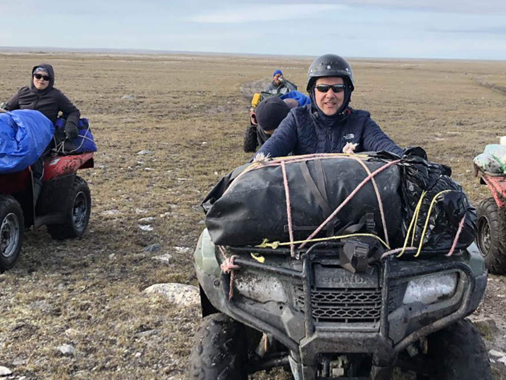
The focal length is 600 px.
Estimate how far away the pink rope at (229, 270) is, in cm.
281.2
